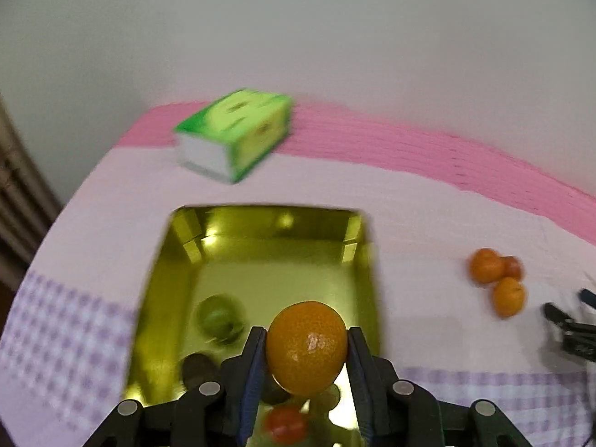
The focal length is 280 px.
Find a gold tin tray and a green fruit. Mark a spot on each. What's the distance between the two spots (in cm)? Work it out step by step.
Gold tin tray: at (163, 282), depth: about 21.5 cm
Green fruit: at (218, 318), depth: about 19.9 cm
Gap across the image: about 6.0 cm
Depth gap = 21.5 - 19.9 = 1.6 cm
Straight-line distance = sqrt(gap across the image^2 + depth gap^2) = sqrt(6.0^2 + 1.6^2) = 6.2 cm
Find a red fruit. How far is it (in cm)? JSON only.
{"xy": [285, 424], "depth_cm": 16.7}
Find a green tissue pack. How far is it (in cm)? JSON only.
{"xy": [236, 133], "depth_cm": 27.8}
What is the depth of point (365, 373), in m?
0.09
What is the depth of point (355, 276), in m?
0.26
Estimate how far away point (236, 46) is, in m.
0.34
